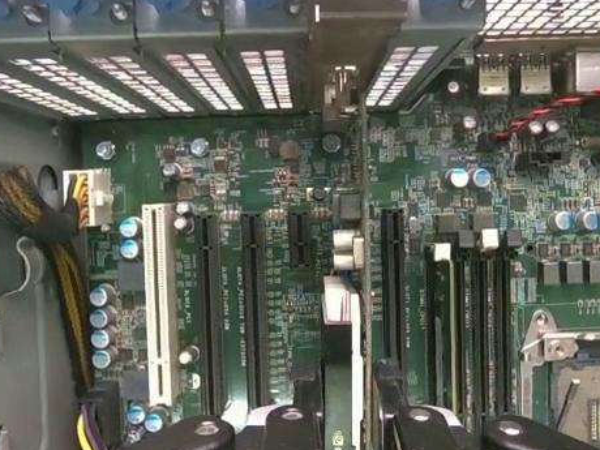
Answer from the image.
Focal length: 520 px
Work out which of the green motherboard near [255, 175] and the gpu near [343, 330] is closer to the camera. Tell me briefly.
It's the gpu.
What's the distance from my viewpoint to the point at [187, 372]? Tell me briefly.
23.2 cm.
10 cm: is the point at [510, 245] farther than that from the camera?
Yes
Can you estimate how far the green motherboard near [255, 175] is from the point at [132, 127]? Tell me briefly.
Roughly 5.9 cm.
